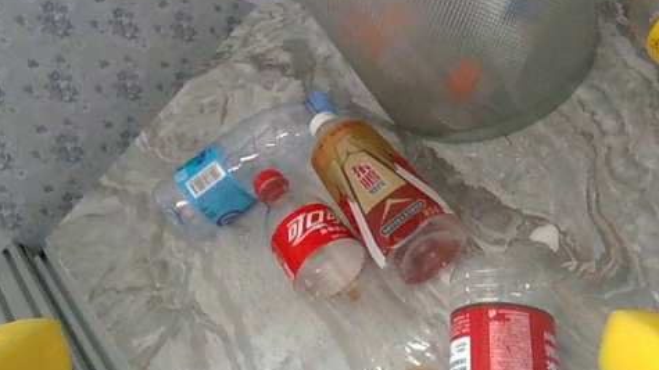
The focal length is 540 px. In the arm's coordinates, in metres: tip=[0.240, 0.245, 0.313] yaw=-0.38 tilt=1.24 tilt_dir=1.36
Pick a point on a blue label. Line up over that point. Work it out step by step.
Blue label: pixel (206, 178)
Spot straight below the gripper: below the image
Gap right in the image ≈ -0.237 m
Gap up in the image ≈ 0.280 m
Image right, in the arm's axes = (cos(yaw), sin(yaw)) = (cos(-0.38), sin(-0.38)) = (0.929, -0.371)
Image up, in the arm's axes = (-sin(yaw), cos(yaw)) = (0.371, 0.929)
Move = gap right * image right + gap up * image up = -0.237 * (0.929, -0.371) + 0.280 * (0.371, 0.929) = (-0.116, 0.348) m
Target = tip + move = (0.240, 0.245) + (-0.116, 0.348) = (0.124, 0.593) m
Distance to move = sqrt((-0.116)^2 + 0.348^2) = 0.367 m
Lined up before moving (within 0.02 m)? 0.367 >= 0.02, so no
